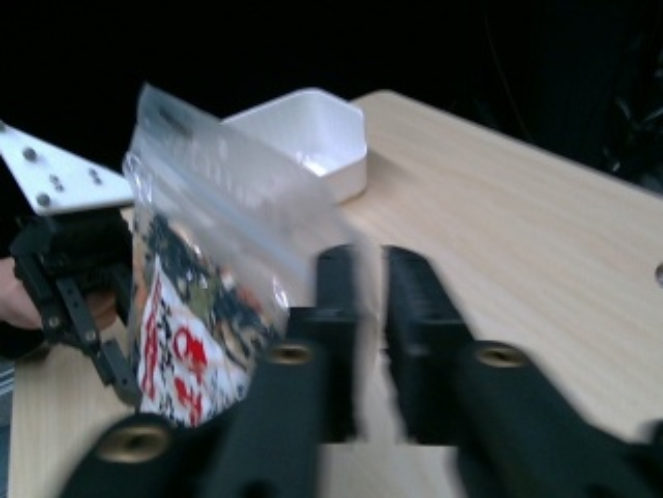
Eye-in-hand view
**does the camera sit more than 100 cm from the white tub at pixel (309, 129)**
No

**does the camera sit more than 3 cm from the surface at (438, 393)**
Yes

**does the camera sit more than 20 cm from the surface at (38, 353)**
Yes

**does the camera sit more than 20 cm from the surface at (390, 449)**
Yes

